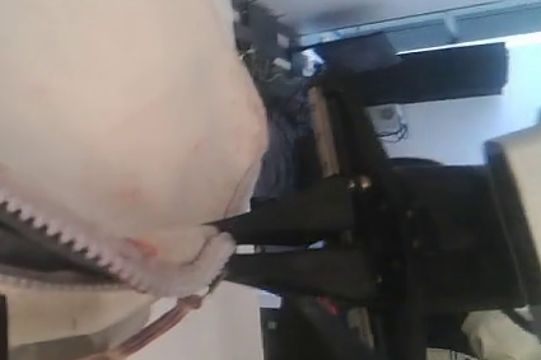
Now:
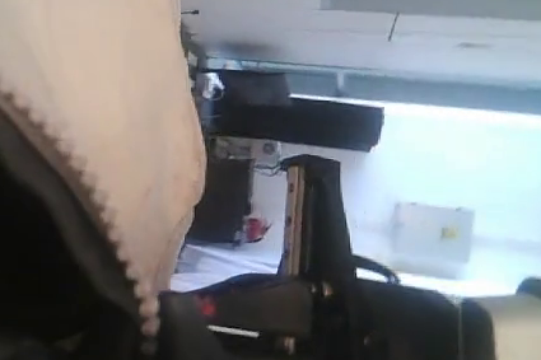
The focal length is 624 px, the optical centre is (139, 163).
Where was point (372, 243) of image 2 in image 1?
hidden
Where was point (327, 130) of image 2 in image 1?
[448, 79]
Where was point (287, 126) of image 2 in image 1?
[399, 86]
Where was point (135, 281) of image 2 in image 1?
moved
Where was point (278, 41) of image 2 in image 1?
[368, 0]
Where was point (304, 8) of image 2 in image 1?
out of view
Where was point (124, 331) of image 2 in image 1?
on the gripper
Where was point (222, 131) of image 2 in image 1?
hidden
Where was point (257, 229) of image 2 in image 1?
hidden
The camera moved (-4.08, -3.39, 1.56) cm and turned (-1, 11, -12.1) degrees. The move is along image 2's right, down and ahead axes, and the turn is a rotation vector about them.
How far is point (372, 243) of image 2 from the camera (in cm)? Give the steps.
Match in image 1: hidden, so can't triangulate
Depth ≈ 372.3 cm
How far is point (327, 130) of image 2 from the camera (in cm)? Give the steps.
Match in image 1: (448, 79)
Lens distortion: small
Corrected for the turn = (448, 79) rotated by (1, -11, 12.1) degrees = (322, 124)
Disparity in y = 124 - 130 = -6 px, too small to triangulate
Depth ≈ 370.9 cm
